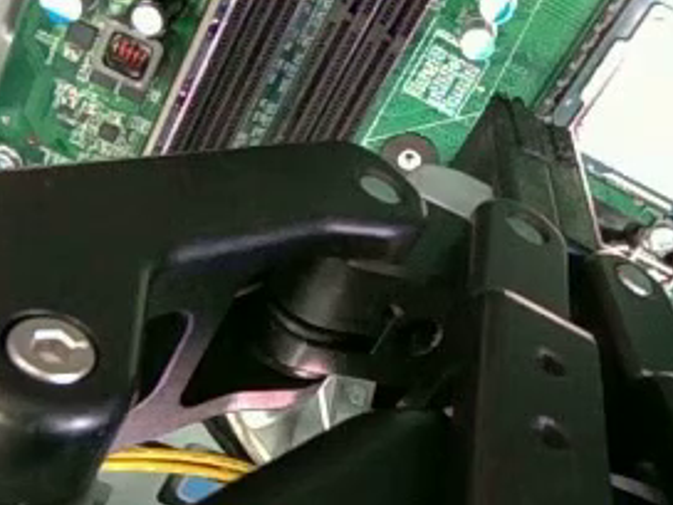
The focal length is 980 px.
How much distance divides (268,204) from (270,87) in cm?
10.0

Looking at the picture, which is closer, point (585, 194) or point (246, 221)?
point (246, 221)

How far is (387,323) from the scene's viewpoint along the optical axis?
4.42 inches

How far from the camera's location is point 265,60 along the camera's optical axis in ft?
0.620

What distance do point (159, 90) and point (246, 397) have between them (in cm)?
10.6

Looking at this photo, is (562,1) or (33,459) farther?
(562,1)

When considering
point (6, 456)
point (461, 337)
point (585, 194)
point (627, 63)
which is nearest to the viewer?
point (6, 456)

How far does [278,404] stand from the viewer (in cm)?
11.4

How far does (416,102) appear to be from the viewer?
0.647 ft

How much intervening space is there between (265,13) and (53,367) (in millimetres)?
123

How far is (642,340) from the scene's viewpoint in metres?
0.112

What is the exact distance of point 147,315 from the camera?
9.0 centimetres

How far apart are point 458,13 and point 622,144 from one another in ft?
0.137

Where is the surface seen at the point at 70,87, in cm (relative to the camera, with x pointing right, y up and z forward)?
(-5.4, 3.4, 20.5)

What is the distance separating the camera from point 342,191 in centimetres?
11.0

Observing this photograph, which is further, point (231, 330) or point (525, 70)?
point (525, 70)

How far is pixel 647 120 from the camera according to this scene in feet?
0.612

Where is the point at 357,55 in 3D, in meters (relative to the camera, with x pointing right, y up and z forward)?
(0.004, 0.038, 0.187)

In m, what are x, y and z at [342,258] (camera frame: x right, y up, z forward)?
(0.001, -0.001, 0.108)

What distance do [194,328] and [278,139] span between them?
10.4 centimetres

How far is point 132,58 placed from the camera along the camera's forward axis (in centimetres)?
19.2

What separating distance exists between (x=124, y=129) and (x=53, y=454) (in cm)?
14.5

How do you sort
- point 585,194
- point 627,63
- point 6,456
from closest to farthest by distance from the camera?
point 6,456
point 585,194
point 627,63
